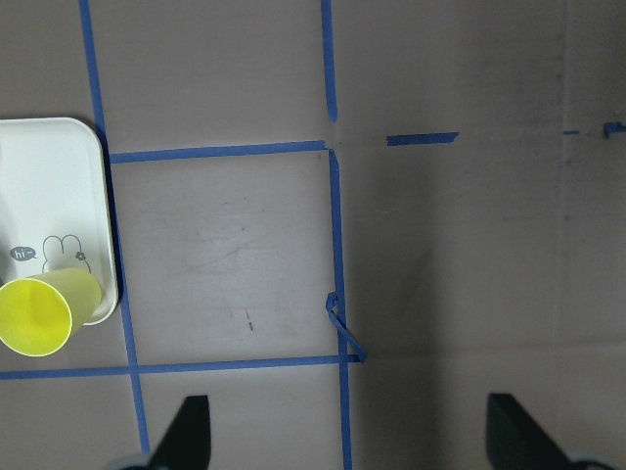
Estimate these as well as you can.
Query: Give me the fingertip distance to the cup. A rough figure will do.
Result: Roughly 44 centimetres.
